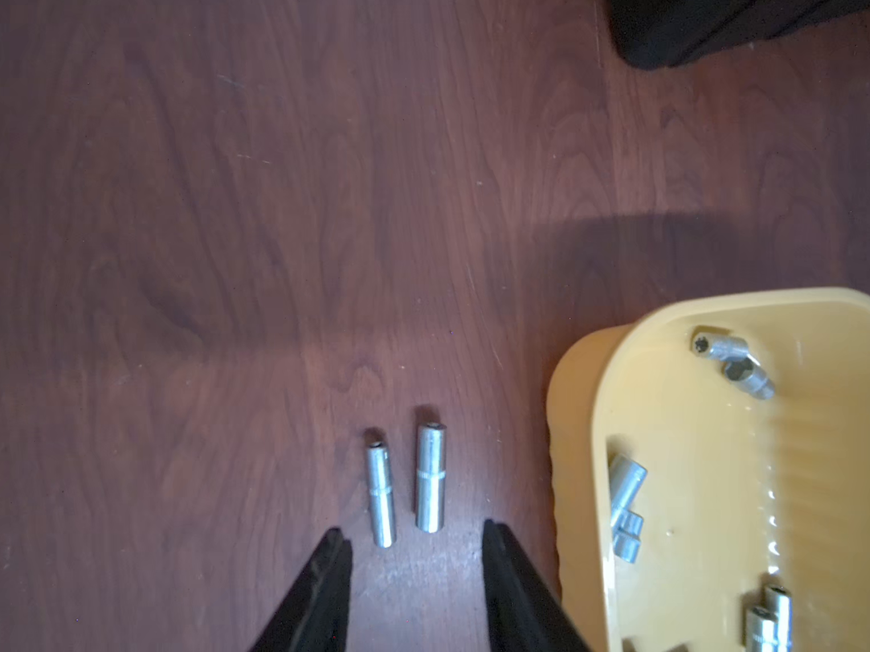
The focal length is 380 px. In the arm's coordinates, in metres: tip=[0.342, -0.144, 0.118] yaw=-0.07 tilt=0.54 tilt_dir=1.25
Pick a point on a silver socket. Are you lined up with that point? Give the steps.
Silver socket: at (431, 432)
Going straight down, the gripper lands at: (393, 427)
Gap right in the image ≈ 0.018 m
Gap up in the image ≈ -0.001 m
Image right, in the arm's axes = (cos(yaw), sin(yaw)) = (cos(-0.07), sin(-0.07)) = (0.998, -0.070)
Image up, in the arm's axes = (-sin(yaw), cos(yaw)) = (0.070, 0.998)
Move = gap right * image right + gap up * image up = 0.018 * (0.998, -0.070) + (-0.001) * (0.070, 0.998) = (0.018, -0.002) m
Goal = tip + move = (0.342, -0.144) + (0.018, -0.002) = (0.360, -0.146) m
Distance to move = sqrt(0.018^2 + (-0.002)^2) = 0.018 m
Lined up (within 0.02 m)? 0.018 < 0.02, so yes
